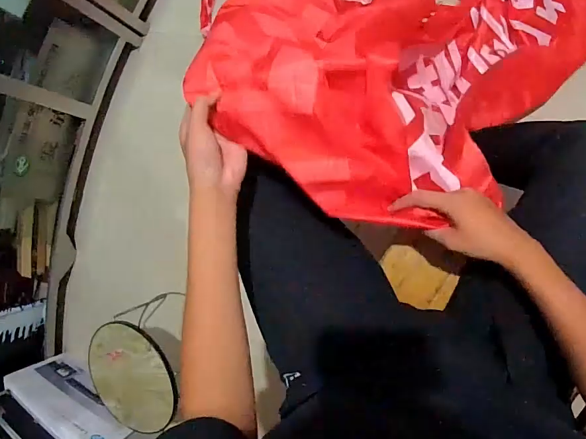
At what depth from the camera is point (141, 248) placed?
3.383ft

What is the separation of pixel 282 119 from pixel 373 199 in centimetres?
15.2

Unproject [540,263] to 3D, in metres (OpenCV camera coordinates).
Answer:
(0.256, 0.046, 0.366)

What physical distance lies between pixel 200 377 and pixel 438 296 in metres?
0.352

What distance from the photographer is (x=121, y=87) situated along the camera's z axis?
116.4 cm

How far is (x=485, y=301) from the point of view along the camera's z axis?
0.428 metres

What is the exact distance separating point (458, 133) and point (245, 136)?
0.266m

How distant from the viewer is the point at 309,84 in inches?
16.08

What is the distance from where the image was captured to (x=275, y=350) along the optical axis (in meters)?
0.501

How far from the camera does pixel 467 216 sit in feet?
1.377

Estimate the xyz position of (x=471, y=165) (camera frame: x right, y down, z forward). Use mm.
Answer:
(224, -71, 479)

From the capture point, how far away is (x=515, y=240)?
389 millimetres

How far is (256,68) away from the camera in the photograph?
0.421m

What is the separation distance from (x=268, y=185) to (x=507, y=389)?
38.5cm

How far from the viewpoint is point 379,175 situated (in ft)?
1.507

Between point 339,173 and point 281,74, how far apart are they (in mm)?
126

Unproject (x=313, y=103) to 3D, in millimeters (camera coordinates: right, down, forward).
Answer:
(17, -119, 411)
